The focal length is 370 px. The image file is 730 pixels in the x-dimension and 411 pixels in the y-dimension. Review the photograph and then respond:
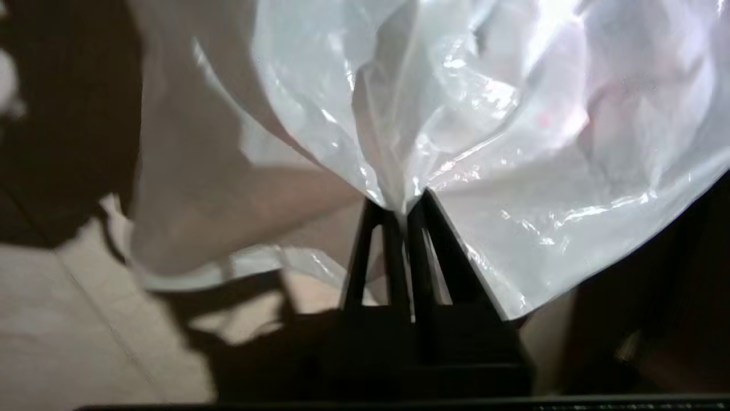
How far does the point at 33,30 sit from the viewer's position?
27.0 cm

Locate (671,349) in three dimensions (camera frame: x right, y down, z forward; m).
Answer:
(0.892, 0.403, 1.061)

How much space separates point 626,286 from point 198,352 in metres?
1.020

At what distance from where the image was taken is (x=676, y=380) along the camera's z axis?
3.524ft

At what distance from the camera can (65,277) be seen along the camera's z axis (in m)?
0.347

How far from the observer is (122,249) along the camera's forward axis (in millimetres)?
360

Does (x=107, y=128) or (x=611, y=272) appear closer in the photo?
(x=107, y=128)

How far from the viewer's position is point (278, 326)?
0.488 meters

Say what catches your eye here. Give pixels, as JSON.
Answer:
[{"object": "new bag", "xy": [456, 142]}]

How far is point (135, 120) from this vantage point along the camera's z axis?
0.320m

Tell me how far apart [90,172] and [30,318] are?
0.155 meters

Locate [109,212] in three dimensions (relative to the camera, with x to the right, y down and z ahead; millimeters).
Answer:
(-231, 3, 341)

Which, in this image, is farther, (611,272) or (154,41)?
(611,272)

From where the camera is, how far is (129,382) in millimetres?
423

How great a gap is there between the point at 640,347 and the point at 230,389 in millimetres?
1247

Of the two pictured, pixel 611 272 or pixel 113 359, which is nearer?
pixel 113 359

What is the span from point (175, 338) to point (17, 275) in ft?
0.521

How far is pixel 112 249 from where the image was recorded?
356 mm
